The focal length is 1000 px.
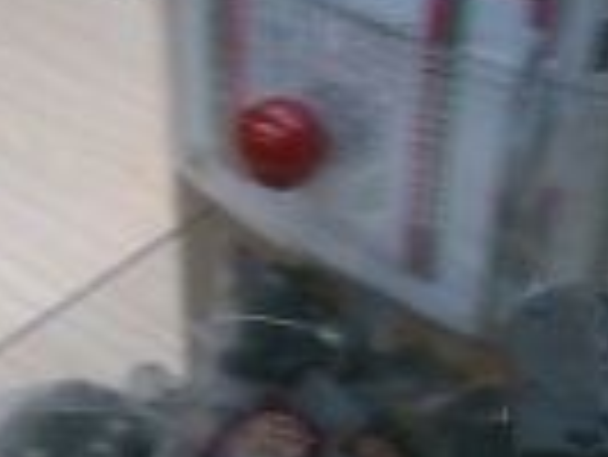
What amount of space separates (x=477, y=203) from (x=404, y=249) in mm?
21

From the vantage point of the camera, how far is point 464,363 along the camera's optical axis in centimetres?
24.5

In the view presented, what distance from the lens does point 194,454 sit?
0.227 m

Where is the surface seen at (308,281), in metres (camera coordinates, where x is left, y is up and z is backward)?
(-0.002, -0.013, -0.252)

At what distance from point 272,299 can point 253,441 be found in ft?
0.124

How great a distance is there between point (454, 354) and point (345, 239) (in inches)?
2.43

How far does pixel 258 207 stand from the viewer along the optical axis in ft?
0.720

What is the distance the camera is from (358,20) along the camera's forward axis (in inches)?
7.03

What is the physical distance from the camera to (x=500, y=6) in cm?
16.3

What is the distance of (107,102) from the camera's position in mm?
511

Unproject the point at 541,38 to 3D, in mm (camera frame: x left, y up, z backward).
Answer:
(-39, 31, -162)

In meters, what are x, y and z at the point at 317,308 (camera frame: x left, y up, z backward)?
(-0.004, -0.020, -0.249)

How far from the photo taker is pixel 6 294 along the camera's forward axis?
1.247 feet

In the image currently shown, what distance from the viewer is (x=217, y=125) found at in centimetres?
22.1

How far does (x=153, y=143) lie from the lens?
18.81 inches
